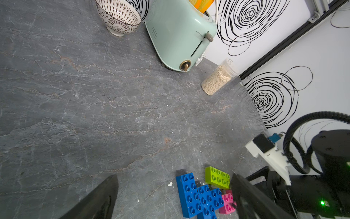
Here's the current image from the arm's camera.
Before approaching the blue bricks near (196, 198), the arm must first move 4.3 centimeters to the right and 15.6 centimeters down.
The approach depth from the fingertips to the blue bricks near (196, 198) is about 7.5 centimeters.
